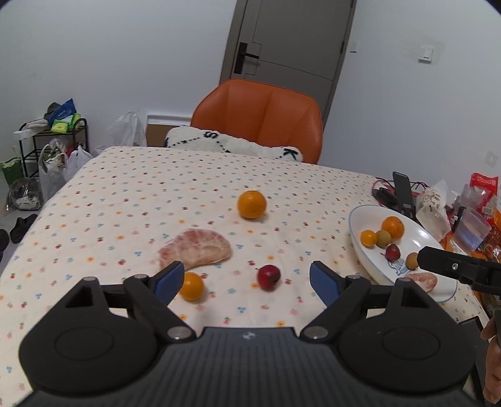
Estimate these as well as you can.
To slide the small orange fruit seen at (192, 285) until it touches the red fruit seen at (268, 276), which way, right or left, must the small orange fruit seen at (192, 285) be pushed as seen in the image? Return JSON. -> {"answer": "right"}
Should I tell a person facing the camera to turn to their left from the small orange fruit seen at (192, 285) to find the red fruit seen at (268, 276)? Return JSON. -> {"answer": "yes"}
